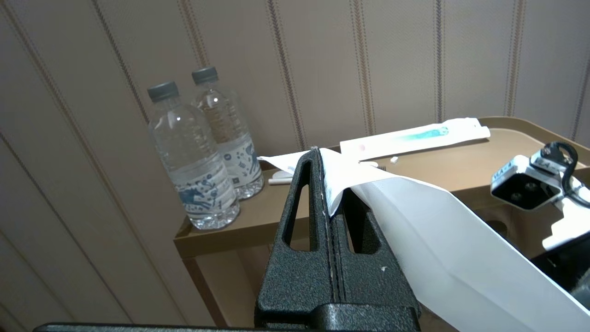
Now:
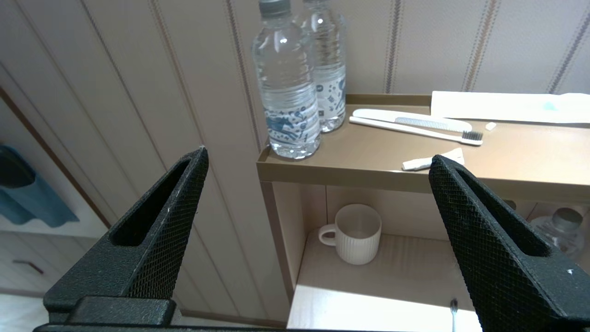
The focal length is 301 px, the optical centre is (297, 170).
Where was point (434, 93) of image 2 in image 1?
[341, 143]
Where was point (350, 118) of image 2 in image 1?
[269, 180]
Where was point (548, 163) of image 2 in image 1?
[444, 179]
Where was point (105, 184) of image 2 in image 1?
[34, 313]
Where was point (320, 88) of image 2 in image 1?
[228, 157]
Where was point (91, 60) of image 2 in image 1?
[8, 178]
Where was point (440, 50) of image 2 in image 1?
[336, 107]
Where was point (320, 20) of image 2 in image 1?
[215, 99]
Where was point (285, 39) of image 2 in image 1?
[178, 117]
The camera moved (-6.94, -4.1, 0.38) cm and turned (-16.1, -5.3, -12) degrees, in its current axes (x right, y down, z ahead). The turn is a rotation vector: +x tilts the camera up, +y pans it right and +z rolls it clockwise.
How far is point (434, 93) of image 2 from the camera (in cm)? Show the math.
In image 1: (341, 143)
Lens distortion: small
With the camera's turn undone = (341, 143) rotated by (16.1, 5.3, 12) degrees = (388, 66)
Parallax in x = 388 − 434 = -46 px
Pixels from centre = 388 − 297 = 91 px
Depth = (focal length × move right − pixels from centre × move ahead) ÷ parallax = (301 × (-6.94) − 91 × 0.38) ÷ (-46) = (-2088.94 − 34.58) ÷ (-46) = -2123.52 ÷ (-46) = 46.2 cm
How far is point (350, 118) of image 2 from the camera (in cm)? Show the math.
In image 1: (269, 180)
Lens distortion: small
With the camera's turn undone = (269, 180) rotated by (16.1, 5.3, 12) degrees = (304, 91)
Parallax in x = 304 − 350 = -46 px
Pixels from centre = 304 − 297 = 7 px
Depth = (focal length × move right − pixels from centre × move ahead) ÷ parallax = (301 × (-6.94) − 7 × 0.38) ÷ (-46) = (-2088.94 − 2.66) ÷ (-46) = -2091.6 ÷ (-46) = 45.5 cm
